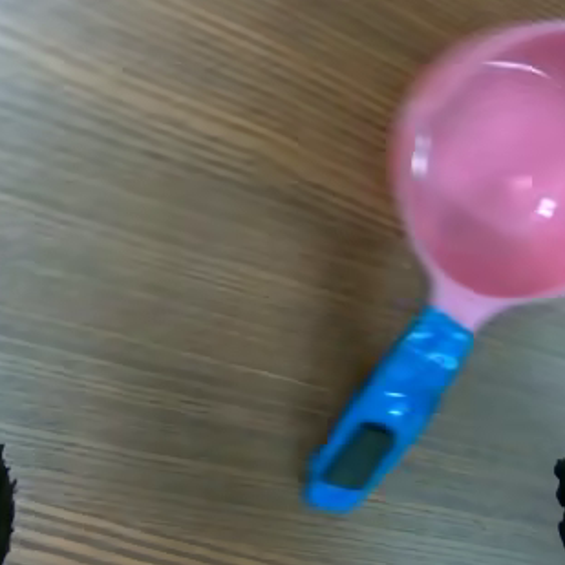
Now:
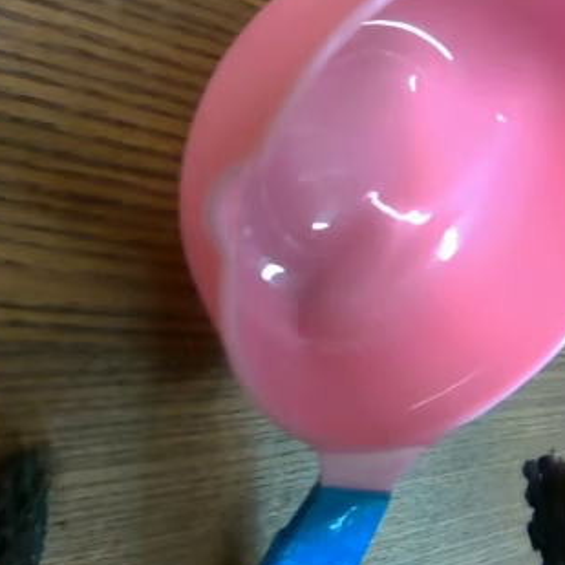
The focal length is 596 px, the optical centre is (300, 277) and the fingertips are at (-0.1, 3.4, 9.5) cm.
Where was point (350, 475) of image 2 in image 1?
[455, 307]
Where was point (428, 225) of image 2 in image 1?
[531, 189]
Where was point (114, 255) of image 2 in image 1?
[350, 164]
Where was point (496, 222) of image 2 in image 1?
out of view
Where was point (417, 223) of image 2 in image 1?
[524, 185]
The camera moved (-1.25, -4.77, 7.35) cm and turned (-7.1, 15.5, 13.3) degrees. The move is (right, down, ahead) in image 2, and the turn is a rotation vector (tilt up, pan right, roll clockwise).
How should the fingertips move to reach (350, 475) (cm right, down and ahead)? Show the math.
Same point in image 1: (455, 307)
Lens distortion: small
Corrected for the turn = (455, 307) rotated by (7.1, -15.5, -13.3) degrees = (286, 216)
Disparity in y = 216 - 475 = -259 px
Pixels from centre = 216 - 277 = -61 px
Depth = (focal length · move down - pixels from centre · move ahead) / disparity = (596 · (-4.77) - (-61) · 7.35) / (-259) = (-2842.92 - (-448.35)) / (-259) = -2394.57 / (-259) = 9.2 cm
Right of the camera = (x - centre x) · depth / focal length = (350 - 300) · 9.2 / 596 = 0.8 cm
Down from the camera = (y - centre y) · depth / focal length = (475 - 277) · 9.2 / 596 = 3.1 cm
Offset = (right, down, depth) - fingertips = (0.8, 3.1, 9.2) - (-0.1, 3.4, 9.5) = (0.9, -0.3, -0.3) cm
Would closing now pinch that exact spot? yes
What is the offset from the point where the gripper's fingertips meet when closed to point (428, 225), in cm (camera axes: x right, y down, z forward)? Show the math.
Same point in image 1: (531, 189)
Lens distortion: small
Corrected for the turn = (531, 189) rotated by (7.1, -15.5, -13.3) degrees = (331, 88)
Disparity in y = 88 - 225 = -137 px
Pixels from centre = 88 - 277 = -189 px
Depth = (focal length · move down - pixels from centre · move ahead) / disparity = (596 · (-4.77) - (-189) · 7.35) / (-137) = (-2842.92 - (-1389.15)) / (-137) = -1453.77 / (-137) = 10.6 cm
Right of the camera = (x - centre x) · depth / focal length = (428 - 300) · 10.6 / 596 = 2.3 cm
Down from the camera = (y - centre y) · depth / focal length = (225 - 277) · 10.6 / 596 = -0.9 cm
Offset = (right, down, depth) - fingertips = (2.3, -0.9, 10.6) - (-0.1, 3.4, 9.5) = (2.4, -4.3, 1.1) cm
Would closing now pinch that exact spot? no
